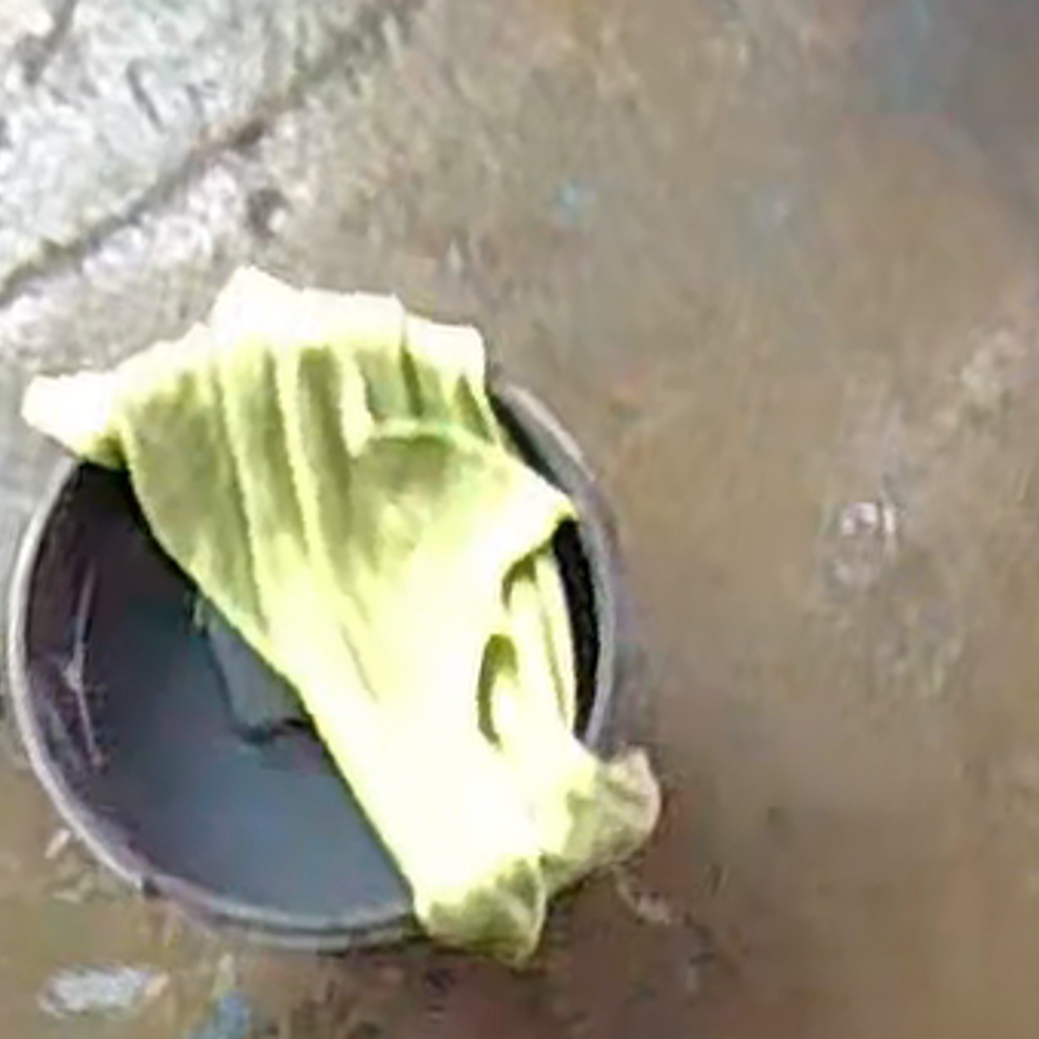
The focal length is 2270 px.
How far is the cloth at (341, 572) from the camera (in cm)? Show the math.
Endpoints: (214, 298), (641, 847)
Physical span ≈ 26.0 cm
Span in the image = sqrt((641 - 214)^2 + (847 - 298)^2) = 696 px
Depth = focal length * physical span / span in the image = 2270 * 26.0 / 696 = 84.8 cm
